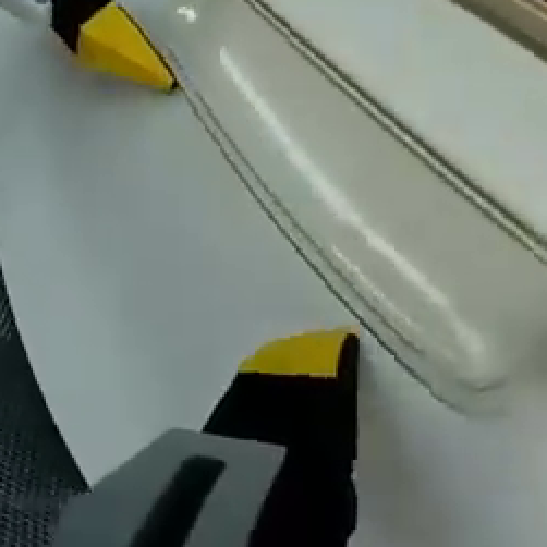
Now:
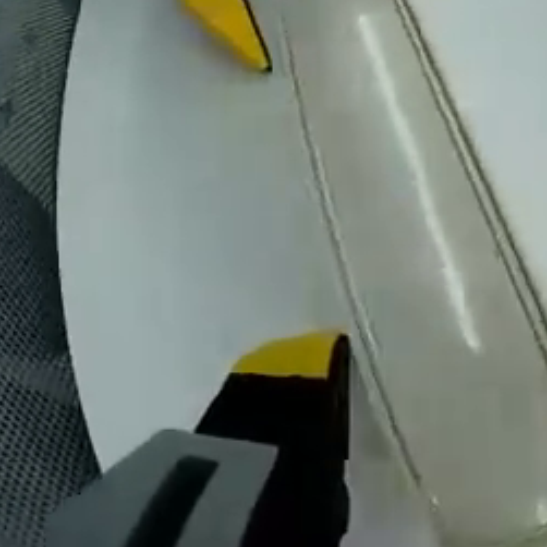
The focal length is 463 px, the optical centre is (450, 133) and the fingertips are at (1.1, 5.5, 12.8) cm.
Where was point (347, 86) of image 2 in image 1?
[240, 80]
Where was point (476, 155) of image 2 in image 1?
[371, 97]
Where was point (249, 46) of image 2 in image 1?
[153, 66]
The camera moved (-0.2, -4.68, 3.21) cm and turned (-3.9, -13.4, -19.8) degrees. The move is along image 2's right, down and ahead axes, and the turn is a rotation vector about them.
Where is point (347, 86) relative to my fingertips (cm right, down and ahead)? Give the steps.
Match in image 1: (240, 80)
Lens distortion: too large to triangulate
Depth: about 17.2 cm
Right of the camera = (x - centre x) * depth / focal length = (347 - 450) * 17.2 / 463 = -3.8 cm
Down from the camera = (y - centre y) * depth / focal length = (86 - 133) * 17.2 / 463 = -1.7 cm
Offset = (right, down, depth) - fingertips = (-3.8, -1.7, 17.2) - (1.1, 5.5, 12.8) = (-4.9, -7.2, 4.4) cm
Would closing now pinch that exact spot? no
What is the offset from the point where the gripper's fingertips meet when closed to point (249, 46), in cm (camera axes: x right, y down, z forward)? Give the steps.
Match in image 1: (153, 66)
Lens distortion: too large to triangulate
Depth: about 16.0 cm
Right of the camera: about -7.6 cm
Down from the camera: about -3.3 cm
Offset = (right, down, depth) - fingertips = (-7.6, -3.3, 16.0) - (1.1, 5.5, 12.8) = (-8.7, -8.8, 3.2) cm
Would closing now pinch that exact spot? no
